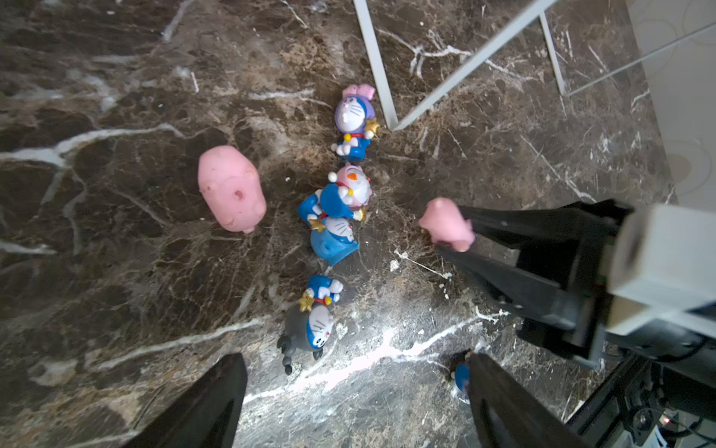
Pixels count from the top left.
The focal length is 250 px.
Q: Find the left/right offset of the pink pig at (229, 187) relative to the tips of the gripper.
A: Left: 7 cm
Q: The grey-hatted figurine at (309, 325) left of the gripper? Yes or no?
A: Yes
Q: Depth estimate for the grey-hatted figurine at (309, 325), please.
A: Around 15 cm
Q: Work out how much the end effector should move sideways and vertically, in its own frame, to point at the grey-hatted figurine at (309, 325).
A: Left: 3 cm, down: 3 cm
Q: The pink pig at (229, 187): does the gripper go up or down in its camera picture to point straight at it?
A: Up
